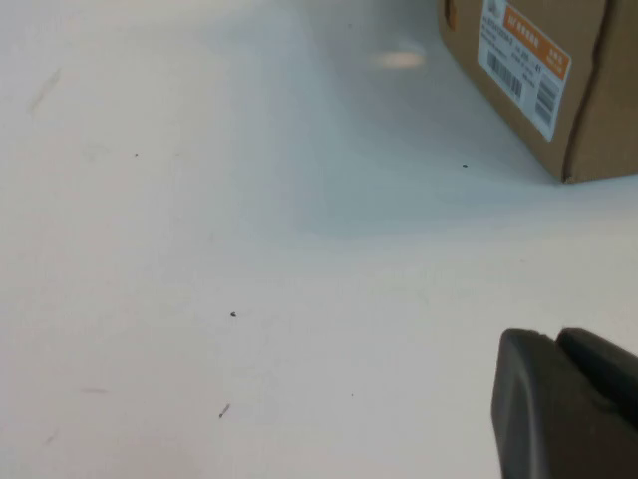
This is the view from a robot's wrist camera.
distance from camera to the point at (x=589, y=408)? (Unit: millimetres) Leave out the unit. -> 81
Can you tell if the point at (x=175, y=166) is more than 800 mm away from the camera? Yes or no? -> no
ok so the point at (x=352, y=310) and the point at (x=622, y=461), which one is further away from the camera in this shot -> point at (x=352, y=310)
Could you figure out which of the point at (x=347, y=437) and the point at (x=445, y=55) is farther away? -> point at (x=445, y=55)
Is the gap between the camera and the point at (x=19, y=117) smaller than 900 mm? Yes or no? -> yes
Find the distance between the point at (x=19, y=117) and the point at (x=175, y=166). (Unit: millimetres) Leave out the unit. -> 136
